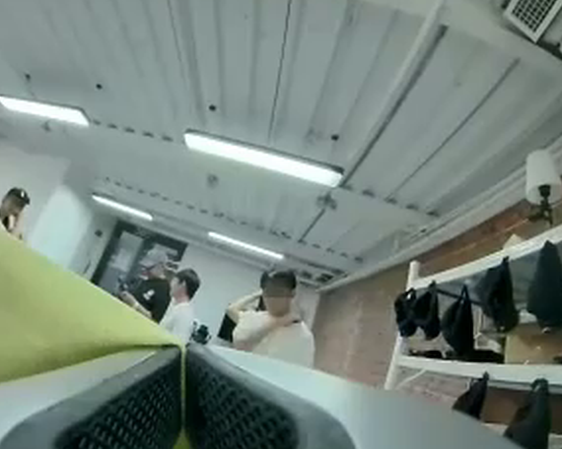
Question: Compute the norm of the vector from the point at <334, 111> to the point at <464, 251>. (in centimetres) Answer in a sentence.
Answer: As the crow flies, the point at <334, 111> to the point at <464, 251> is 145.5 cm.

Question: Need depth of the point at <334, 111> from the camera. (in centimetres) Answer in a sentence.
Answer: In camera coordinates, the point at <334, 111> has a depth of 199.3 cm.

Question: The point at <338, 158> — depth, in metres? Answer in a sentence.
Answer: The range from the camera to the point at <338, 158> is 2.448 m.

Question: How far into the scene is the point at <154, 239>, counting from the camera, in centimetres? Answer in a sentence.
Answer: The camera is separated from the point at <154, 239> by 476.5 cm.

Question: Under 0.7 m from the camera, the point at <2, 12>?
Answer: no

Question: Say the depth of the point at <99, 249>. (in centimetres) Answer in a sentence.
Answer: From the lens, the point at <99, 249> is about 443.7 cm away.

